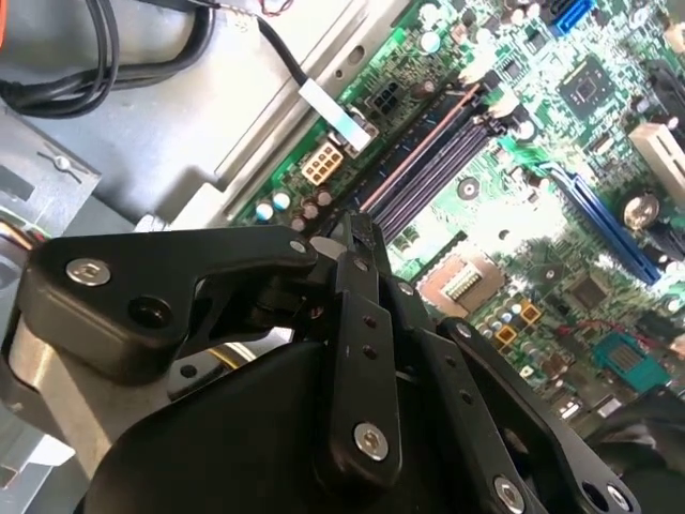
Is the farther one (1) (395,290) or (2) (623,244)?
(2) (623,244)

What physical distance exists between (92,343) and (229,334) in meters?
0.04

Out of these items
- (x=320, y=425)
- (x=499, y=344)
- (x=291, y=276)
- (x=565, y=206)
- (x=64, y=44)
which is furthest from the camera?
(x=499, y=344)

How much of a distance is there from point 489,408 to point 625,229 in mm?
189

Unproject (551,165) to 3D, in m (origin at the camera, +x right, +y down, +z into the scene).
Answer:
(0.102, -0.044, 0.203)

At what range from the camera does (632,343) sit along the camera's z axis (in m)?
0.26

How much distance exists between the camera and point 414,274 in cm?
23.5

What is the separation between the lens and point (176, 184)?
218mm

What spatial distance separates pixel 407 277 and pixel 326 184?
0.07 metres

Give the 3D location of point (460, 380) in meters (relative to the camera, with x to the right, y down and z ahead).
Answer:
(0.024, 0.025, 0.086)

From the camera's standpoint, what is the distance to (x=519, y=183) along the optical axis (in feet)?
0.72

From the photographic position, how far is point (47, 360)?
0.218ft

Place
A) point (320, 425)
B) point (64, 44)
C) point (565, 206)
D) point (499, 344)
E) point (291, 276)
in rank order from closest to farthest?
point (320, 425) → point (291, 276) → point (64, 44) → point (565, 206) → point (499, 344)

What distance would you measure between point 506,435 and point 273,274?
0.215 ft

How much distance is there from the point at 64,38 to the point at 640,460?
0.33m

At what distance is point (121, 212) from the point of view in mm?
220

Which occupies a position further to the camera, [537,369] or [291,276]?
[537,369]

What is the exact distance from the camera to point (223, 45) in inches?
7.68

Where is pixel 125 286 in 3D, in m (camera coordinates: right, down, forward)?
(-0.036, 0.005, 0.070)

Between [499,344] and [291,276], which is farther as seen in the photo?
[499,344]

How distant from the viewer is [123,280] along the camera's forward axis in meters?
0.07

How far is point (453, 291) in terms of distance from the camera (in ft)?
0.79

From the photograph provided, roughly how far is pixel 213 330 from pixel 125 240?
3.2 centimetres
